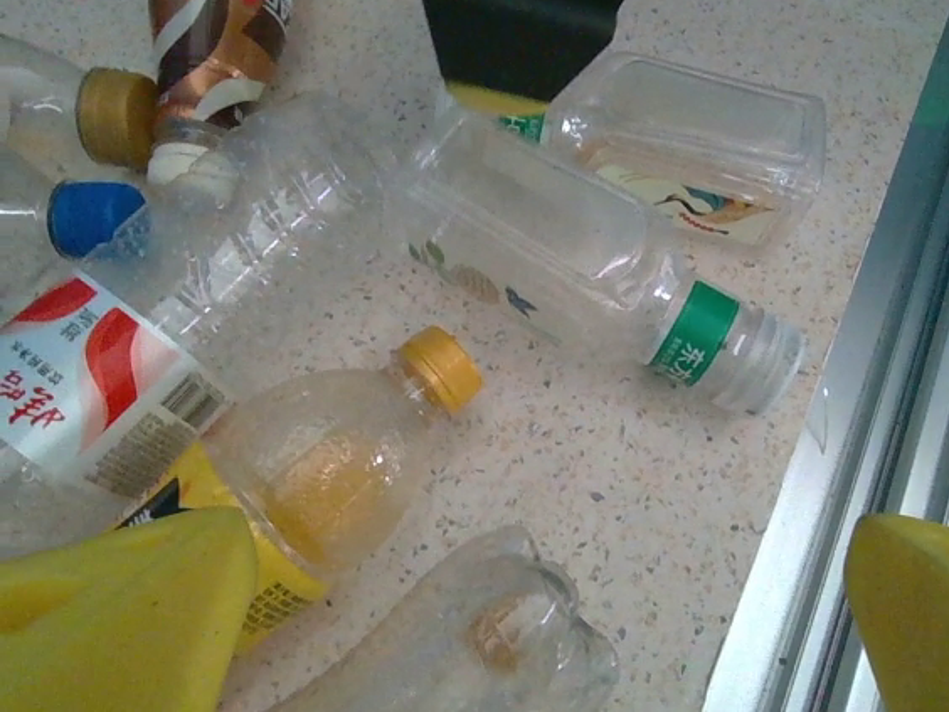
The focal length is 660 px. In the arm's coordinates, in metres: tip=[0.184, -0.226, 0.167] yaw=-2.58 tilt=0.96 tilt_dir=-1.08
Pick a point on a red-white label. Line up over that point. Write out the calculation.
Red-white label: at (106, 401)
Where the gripper would land: (510, 597)
Gap right in the image: about -0.122 m
Gap up in the image: about 0.051 m
Image right, in the arm's axes = (cos(yaw), sin(yaw)) = (cos(-2.58), sin(-2.58)) = (-0.846, -0.533)
Image up, in the arm's axes = (-sin(yaw), cos(yaw)) = (0.533, -0.846)
Move = gap right * image right + gap up * image up = -0.122 * (-0.846, -0.533) + 0.051 * (0.533, -0.846) = (0.130, 0.022) m
Target = tip + move = (0.184, -0.226) + (0.130, 0.022) = (0.314, -0.204) m
Length of the move = sqrt(0.130^2 + 0.022^2) = 0.132 m
Already lined up (within 0.02 m)? 0.132 >= 0.02, so no
